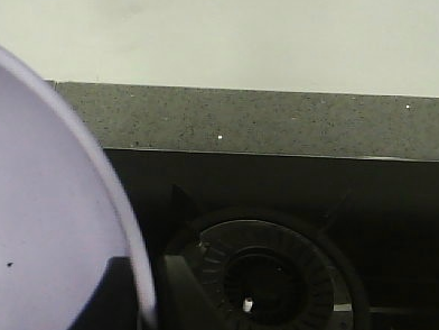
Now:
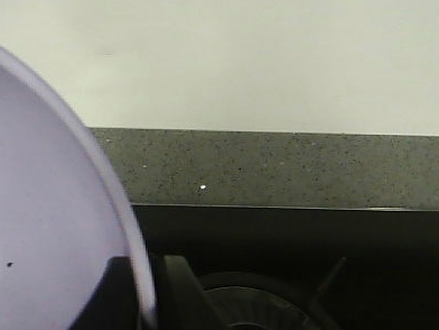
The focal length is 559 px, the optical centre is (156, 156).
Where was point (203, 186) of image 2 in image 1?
[220, 137]
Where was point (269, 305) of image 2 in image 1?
[280, 234]
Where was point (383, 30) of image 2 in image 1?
out of view
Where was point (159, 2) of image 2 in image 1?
out of view
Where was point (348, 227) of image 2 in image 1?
[354, 173]
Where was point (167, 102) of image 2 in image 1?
[187, 60]
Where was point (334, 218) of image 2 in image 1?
[341, 165]
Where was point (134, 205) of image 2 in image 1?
[157, 152]
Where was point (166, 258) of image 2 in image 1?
on the gripper
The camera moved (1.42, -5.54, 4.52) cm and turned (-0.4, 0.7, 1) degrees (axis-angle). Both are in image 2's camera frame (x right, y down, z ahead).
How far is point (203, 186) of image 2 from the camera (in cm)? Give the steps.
In image 1: (220, 137)
Lens distortion: small
Corrected for the turn = (220, 137) rotated by (0.4, -0.7, -1) degrees = (213, 132)
Disparity in y = 132 − 186 = -54 px
Pixels from centre = 132 − 156 = -24 px
Depth = (focal length × move down − pixels from centre × move ahead) ÷ disparity = (559 × (-5.54) − (-24) × 4.52) ÷ (-54) = (-3096.86 − (-108.48)) ÷ (-54) = -2988.38 ÷ (-54) = 55.3 cm
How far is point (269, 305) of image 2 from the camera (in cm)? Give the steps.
In image 1: (280, 234)
Lens distortion: small
Corrected for the turn = (280, 234) rotated by (0.4, -0.7, -1) degrees = (274, 228)
Disparity in y = 228 − 305 = -77 px
Pixels from centre = 228 − 156 = 72 px
Depth = (focal length × move down − pixels from centre × move ahead) ÷ disparity = (559 × (-5.54) − 72 × 4.52) ÷ (-77) = (-3096.86 − 325.44) ÷ (-77) = -3422.3 ÷ (-77) = 44.4 cm
